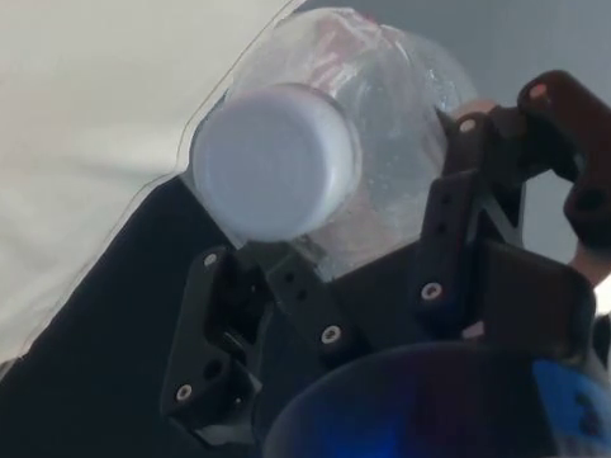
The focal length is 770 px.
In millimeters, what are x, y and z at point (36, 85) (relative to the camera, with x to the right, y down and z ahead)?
(-175, -93, 501)

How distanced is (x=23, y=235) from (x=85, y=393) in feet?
1.469

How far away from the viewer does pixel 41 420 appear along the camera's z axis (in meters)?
0.996

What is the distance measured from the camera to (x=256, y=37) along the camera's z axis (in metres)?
0.664

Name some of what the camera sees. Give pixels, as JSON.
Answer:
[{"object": "pale cap", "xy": [275, 163]}]

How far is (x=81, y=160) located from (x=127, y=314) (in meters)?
0.581

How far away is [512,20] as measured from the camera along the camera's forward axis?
115.8cm

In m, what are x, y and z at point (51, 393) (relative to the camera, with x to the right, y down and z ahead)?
(-0.341, 0.221, 1.022)

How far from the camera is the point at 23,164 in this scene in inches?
22.49

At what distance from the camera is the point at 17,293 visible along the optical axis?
0.772 metres

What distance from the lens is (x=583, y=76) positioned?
44.59 inches

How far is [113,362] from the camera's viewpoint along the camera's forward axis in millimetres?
1115

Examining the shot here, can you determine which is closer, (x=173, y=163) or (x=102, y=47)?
(x=102, y=47)

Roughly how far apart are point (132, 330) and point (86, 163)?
1.896 feet

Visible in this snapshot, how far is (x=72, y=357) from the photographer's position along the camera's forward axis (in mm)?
1076

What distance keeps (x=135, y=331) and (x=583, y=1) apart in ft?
2.648

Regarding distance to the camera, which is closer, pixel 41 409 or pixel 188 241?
pixel 41 409

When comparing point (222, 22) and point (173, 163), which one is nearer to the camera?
point (222, 22)
